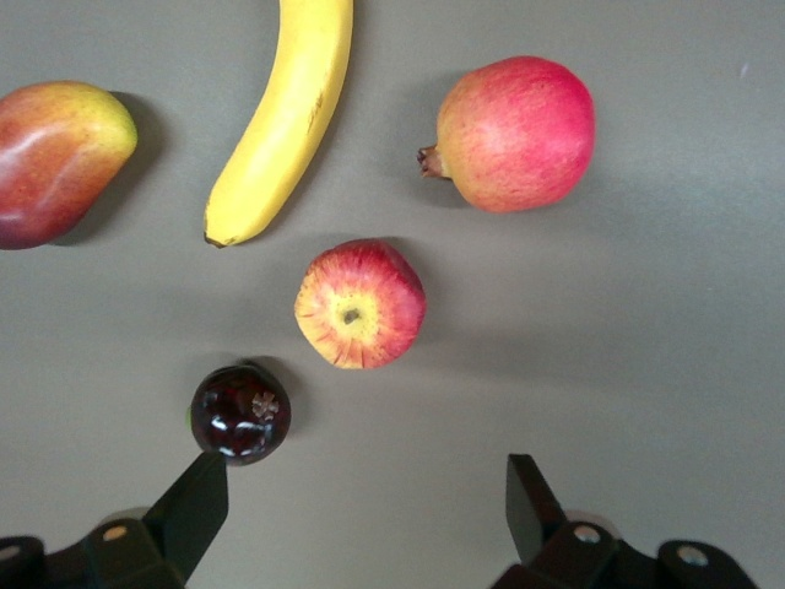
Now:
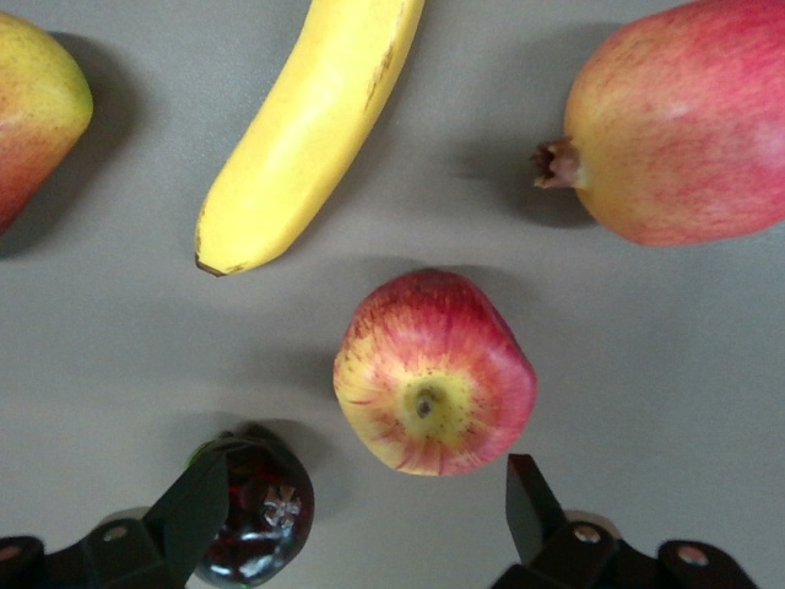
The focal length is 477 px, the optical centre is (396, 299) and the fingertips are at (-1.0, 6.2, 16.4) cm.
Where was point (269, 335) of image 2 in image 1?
[256, 291]
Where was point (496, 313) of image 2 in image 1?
[402, 262]
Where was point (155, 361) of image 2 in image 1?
[176, 315]
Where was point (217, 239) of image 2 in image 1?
[218, 220]
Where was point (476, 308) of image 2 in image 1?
[378, 253]
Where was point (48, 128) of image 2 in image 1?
[111, 152]
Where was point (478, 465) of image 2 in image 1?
[388, 359]
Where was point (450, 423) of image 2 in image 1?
[367, 330]
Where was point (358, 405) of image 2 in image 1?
[306, 317]
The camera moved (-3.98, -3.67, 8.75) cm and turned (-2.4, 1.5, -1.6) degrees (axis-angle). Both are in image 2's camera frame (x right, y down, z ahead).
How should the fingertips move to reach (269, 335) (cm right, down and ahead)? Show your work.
Same point in image 1: (256, 291)
Lens distortion: small
With the camera's turn undone = (256, 291) rotated by (2.4, -1.5, 1.6) degrees = (243, 267)
Shift in y = 267 - 335 = -68 px
Pixels from centre = 267 - 299 = -32 px
Depth = (focal length * move down - pixels from centre * move ahead) / shift = (477 * (-3.67) - (-32) * 8.75) / (-68) = (-1750.59 - (-280)) / (-68) = -1470.59 / (-68) = 21.6 cm
Right of the camera = (x - centre x) * depth / focal length = (269 - 396) * 21.6 / 477 = -5.8 cm
Down from the camera = (y - centre y) * depth / focal length = (335 - 299) * 21.6 / 477 = 1.6 cm
From the fingertips = (right, down, depth) - fingertips = (-5.8, 1.6, 21.6) - (-1.0, 6.2, 16.4) = (-4.8, -4.6, 5.2) cm
Between the fingers? no
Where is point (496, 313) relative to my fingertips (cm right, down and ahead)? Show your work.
Same point in image 1: (402, 262)
Lens distortion: small
With the camera's turn undone = (402, 262) rotated by (2.4, -1.5, 1.6) degrees = (391, 242)
Shift in x = 391 - 496 = -105 px
Pixels from centre = 391 - 396 = -5 px
Depth = (focal length * move right - pixels from centre * move ahead) / shift = (477 * (-3.98) - (-5) * 8.75) / (-105) = (-1898.46 - (-43.75)) / (-105) = -1854.71 / (-105) = 17.7 cm
Right of the camera = (x - centre x) * depth / focal length = (496 - 396) * 17.7 / 477 = 3.7 cm
Down from the camera = (y - centre y) * depth / focal length = (313 - 299) * 17.7 / 477 = 0.5 cm
From the fingertips = (right, down, depth) - fingertips = (3.7, 0.5, 17.7) - (-1.0, 6.2, 16.4) = (4.7, -5.7, 1.3) cm
Between the fingers? no
